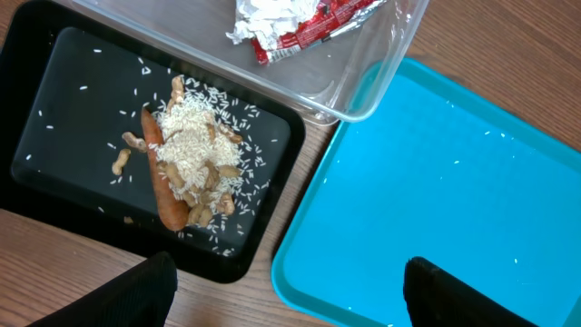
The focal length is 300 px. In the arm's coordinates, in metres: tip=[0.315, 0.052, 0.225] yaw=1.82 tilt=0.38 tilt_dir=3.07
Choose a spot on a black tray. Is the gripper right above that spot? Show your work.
Black tray: at (49, 196)
Where the gripper would land: (264, 174)
Offset right in the image ≈ -0.221 m
Offset up in the image ≈ -0.023 m
Image right, in the arm's axes = (cos(yaw), sin(yaw)) = (cos(1.82), sin(1.82)) = (-0.247, 0.969)
Image up, in the arm's axes = (-sin(yaw), cos(yaw)) = (-0.969, -0.247)
Move = offset right × image right + offset up × image up = -0.221 × (-0.247, 0.969) + (-0.023) × (-0.969, -0.247) = (0.077, -0.208) m
Target = tip + move = (0.315, 0.052) + (0.077, -0.208) = (0.392, -0.156) m
Distance to move = √(0.077² + (-0.208)²) = 0.222 m
Lined up (within 0.02 m)? 0.222 ≥ 0.02, so no
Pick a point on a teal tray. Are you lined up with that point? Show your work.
Teal tray: at (447, 185)
Where the gripper would land: (264, 174)
Offset right in the image ≈ 0.215 m
Offset up in the image ≈ -0.014 m
Image right, in the arm's axes = (cos(yaw), sin(yaw)) = (cos(1.82), sin(1.82)) = (-0.247, 0.969)
Image up, in the arm's axes = (-sin(yaw), cos(yaw)) = (-0.969, -0.247)
Move = offset right × image right + offset up × image up = 0.215 × (-0.247, 0.969) + (-0.014) × (-0.969, -0.247) = (-0.040, 0.212) m
Target = tip + move = (0.315, 0.052) + (-0.040, 0.212) = (0.275, 0.264) m
Distance to move = √((-0.040)² + 0.212²) = 0.216 m
Lined up (within 0.02 m)? 0.216 ≥ 0.02, so no
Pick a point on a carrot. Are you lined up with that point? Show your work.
Carrot: at (172, 208)
Where the gripper would land: (264, 174)
Offset right in the image ≈ -0.090 m
Offset up in the image ≈ -0.031 m
Image right, in the arm's axes = (cos(yaw), sin(yaw)) = (cos(1.82), sin(1.82)) = (-0.247, 0.969)
Image up, in the arm's axes = (-sin(yaw), cos(yaw)) = (-0.969, -0.247)
Move = offset right × image right + offset up × image up = -0.090 × (-0.247, 0.969) + (-0.031) × (-0.969, -0.247) = (0.052, -0.080) m
Target = tip + move = (0.315, 0.052) + (0.052, -0.080) = (0.367, -0.028) m
Distance to move = √(0.052² + (-0.080)²) = 0.095 m
Lined up (within 0.02 m)? 0.095 ≥ 0.02, so no
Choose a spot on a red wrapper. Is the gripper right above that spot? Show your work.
Red wrapper: at (336, 14)
Where the gripper would land: (264, 174)
Offset right in the image ≈ 0.067 m
Offset up in the image ≈ 0.159 m
Image right, in the arm's axes = (cos(yaw), sin(yaw)) = (cos(1.82), sin(1.82)) = (-0.247, 0.969)
Image up, in the arm's axes = (-sin(yaw), cos(yaw)) = (-0.969, -0.247)
Move = offset right × image right + offset up × image up = 0.067 × (-0.247, 0.969) + 0.159 × (-0.969, -0.247) = (-0.171, 0.026) m
Target = tip + move = (0.315, 0.052) + (-0.171, 0.026) = (0.144, 0.078) m
Distance to move = √((-0.171)² + 0.026²) = 0.173 m
Lined up (within 0.02 m)? 0.173 ≥ 0.02, so no
